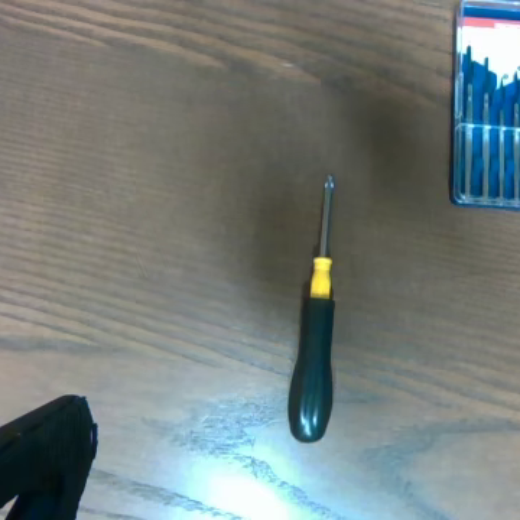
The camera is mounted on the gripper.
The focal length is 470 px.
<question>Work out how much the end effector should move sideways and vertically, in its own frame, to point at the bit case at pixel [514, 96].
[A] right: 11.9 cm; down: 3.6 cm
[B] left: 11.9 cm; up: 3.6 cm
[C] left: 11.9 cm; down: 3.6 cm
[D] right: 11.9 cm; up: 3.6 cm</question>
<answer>D</answer>
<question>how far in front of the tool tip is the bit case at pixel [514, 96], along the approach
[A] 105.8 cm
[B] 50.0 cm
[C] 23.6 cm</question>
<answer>C</answer>
